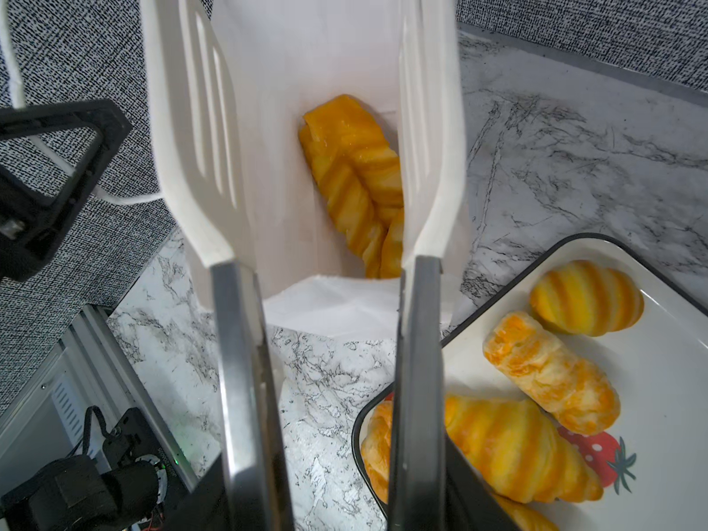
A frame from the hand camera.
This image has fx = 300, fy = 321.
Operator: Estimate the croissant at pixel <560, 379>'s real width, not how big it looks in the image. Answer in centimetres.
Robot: Approx. 5.4 centimetres.
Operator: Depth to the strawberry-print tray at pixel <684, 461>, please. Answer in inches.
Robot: Approx. 10.3 inches.
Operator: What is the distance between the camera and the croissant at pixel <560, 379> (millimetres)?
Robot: Approx. 265 millimetres.
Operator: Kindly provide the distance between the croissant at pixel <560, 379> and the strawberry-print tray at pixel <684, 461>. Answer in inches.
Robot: Approx. 4.9 inches.
